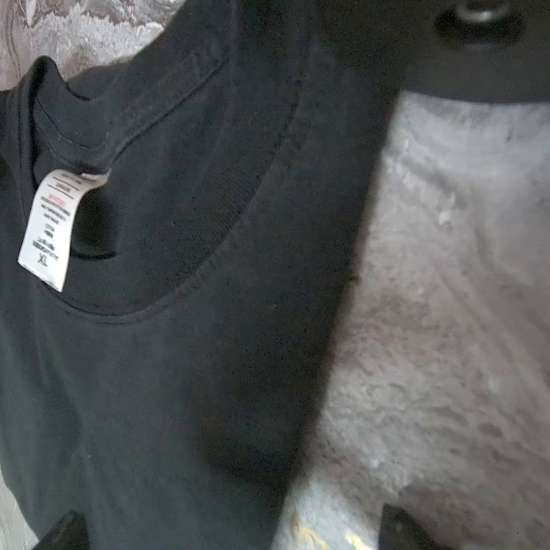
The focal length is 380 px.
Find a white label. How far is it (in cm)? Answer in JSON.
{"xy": [47, 241], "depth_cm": 14.2}
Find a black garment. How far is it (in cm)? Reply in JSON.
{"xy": [153, 370], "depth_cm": 13.1}
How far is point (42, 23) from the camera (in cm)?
25.1
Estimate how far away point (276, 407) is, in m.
0.109
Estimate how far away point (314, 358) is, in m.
0.104
